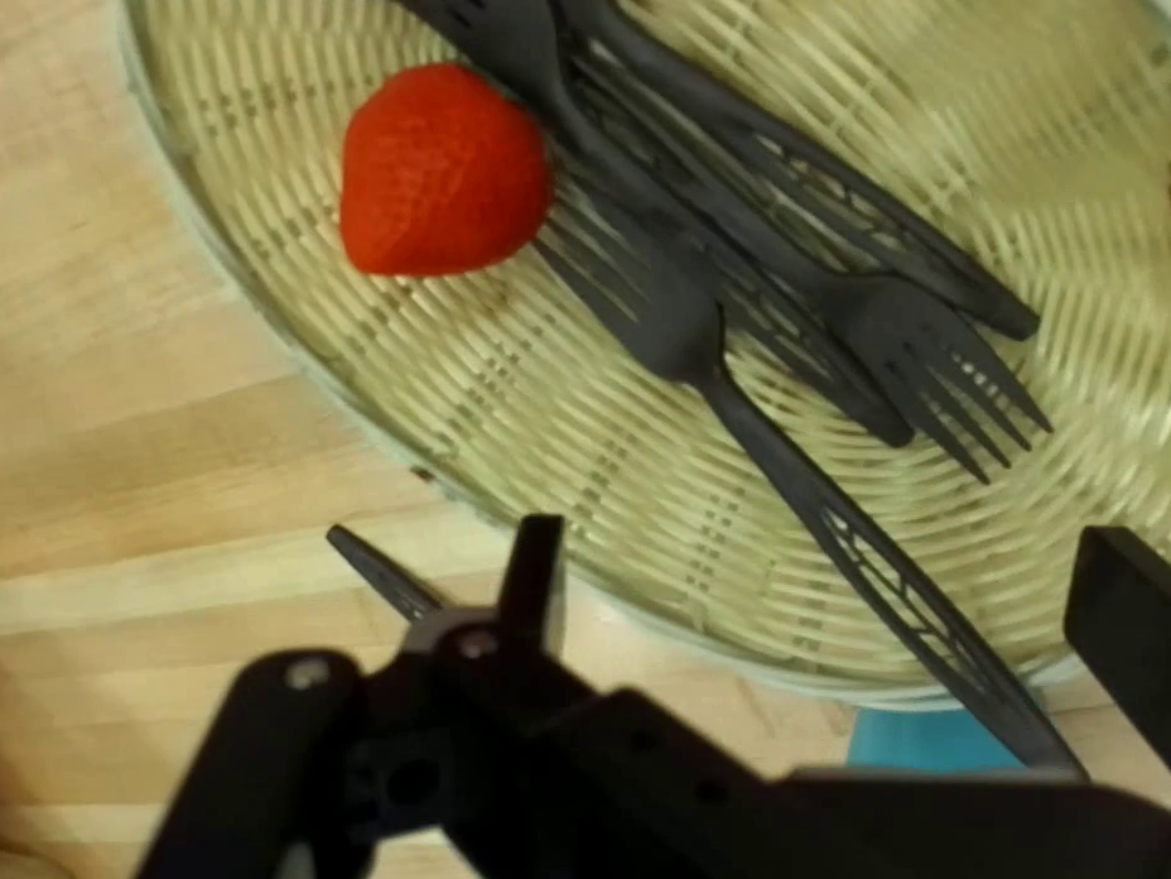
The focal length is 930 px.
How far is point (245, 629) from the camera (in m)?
0.35
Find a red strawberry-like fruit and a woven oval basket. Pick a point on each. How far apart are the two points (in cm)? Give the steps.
Red strawberry-like fruit: pixel (444, 171), depth ~ 18.9 cm
Woven oval basket: pixel (1104, 229), depth ~ 19.4 cm
Offset across the image ~ 13.7 cm
Depth offset = 19.4 - 18.9 = 0.5 cm
Distance = sqrt(offset across the image**2 + depth offset**2) = sqrt(13.7**2 + 0.5**2) = 13.7 cm
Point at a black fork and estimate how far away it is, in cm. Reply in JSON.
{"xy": [784, 460], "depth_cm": 20.8}
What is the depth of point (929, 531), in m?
0.22
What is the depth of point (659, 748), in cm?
8.8
